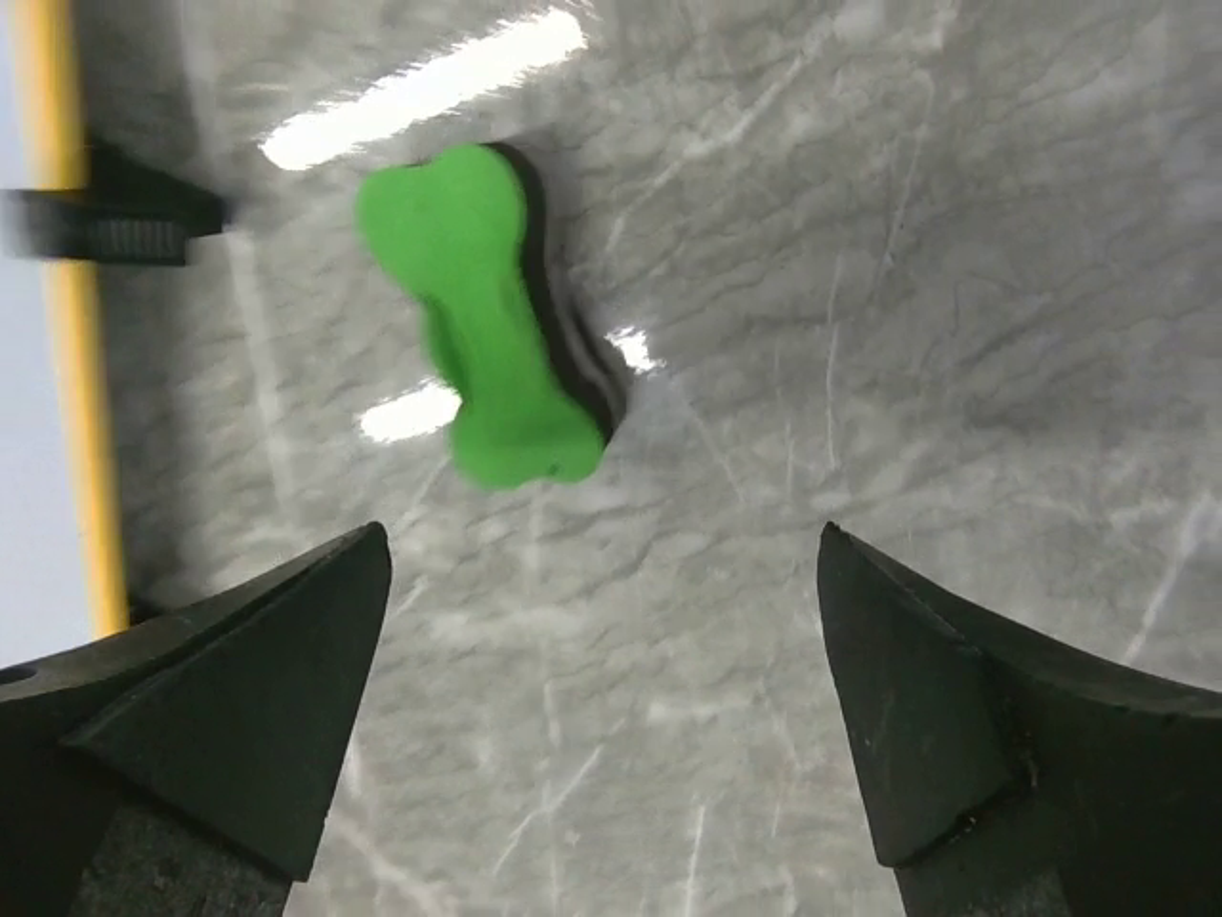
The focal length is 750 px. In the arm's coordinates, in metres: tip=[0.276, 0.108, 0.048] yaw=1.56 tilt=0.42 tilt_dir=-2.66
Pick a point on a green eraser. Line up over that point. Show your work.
Green eraser: pixel (451, 224)
Going straight down, the gripper lands at: (642, 448)
Gap right in the picture ≈ -0.034 m
Gap up in the picture ≈ 0.058 m
Picture right, in the arm's axes = (cos(yaw), sin(yaw)) = (cos(1.56), sin(1.56)) = (0.011, 1.000)
Picture up, in the arm's axes = (-sin(yaw), cos(yaw)) = (-1.000, 0.011)
Move = gap right * picture right + gap up * picture up = -0.034 * (0.011, 1.000) + 0.058 * (-1.000, 0.011) = (-0.058, -0.033) m
Target = tip + move = (0.276, 0.108) + (-0.058, -0.033) = (0.218, 0.075) m
Length of the move = sqrt((-0.058)^2 + (-0.033)^2) = 0.067 m
Lined up to begin with (within 0.02 m)? 0.067 >= 0.02, so no
